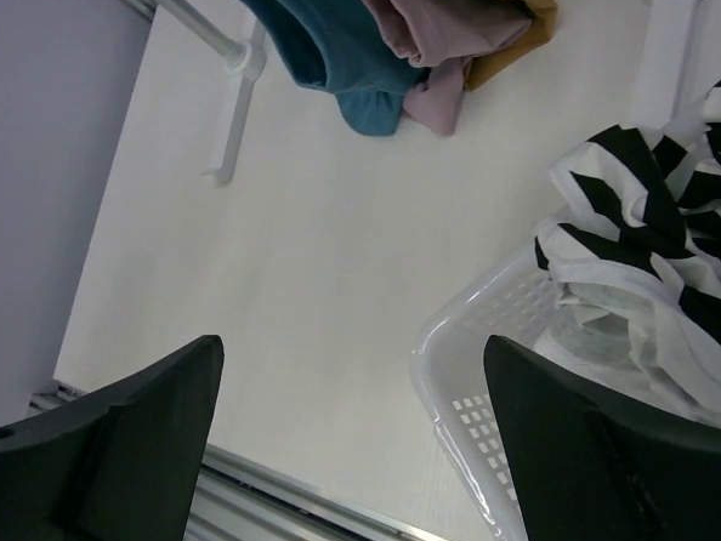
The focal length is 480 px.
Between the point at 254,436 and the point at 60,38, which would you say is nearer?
the point at 254,436

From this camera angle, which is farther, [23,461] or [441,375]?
[441,375]

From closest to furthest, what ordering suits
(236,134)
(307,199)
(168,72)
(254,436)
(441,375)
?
(441,375) < (254,436) < (307,199) < (236,134) < (168,72)

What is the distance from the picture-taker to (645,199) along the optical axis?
22.6cm

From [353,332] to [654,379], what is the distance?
281 mm

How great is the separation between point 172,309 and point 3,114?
0.43 m

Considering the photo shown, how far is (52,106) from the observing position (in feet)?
2.58

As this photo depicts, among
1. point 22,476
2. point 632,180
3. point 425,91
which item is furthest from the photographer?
point 425,91

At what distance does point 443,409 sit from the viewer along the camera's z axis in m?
0.30

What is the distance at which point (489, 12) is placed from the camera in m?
0.41

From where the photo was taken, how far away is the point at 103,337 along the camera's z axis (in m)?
0.72

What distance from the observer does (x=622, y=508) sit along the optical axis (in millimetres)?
72

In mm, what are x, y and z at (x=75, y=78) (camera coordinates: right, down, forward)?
(-488, -330, 811)

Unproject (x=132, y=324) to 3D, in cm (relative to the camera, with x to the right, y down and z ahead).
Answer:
(-33.1, 7.9, 68.4)

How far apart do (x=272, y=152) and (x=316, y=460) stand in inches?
14.79

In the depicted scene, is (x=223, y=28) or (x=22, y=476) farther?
(x=223, y=28)

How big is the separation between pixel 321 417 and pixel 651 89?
15.98 inches

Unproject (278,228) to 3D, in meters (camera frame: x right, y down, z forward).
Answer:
(-0.098, -0.050, 0.571)

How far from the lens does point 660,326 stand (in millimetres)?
219

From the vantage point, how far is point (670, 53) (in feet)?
1.20

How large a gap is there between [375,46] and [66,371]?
0.70m

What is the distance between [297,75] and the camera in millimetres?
373

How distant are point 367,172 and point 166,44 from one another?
1.782ft
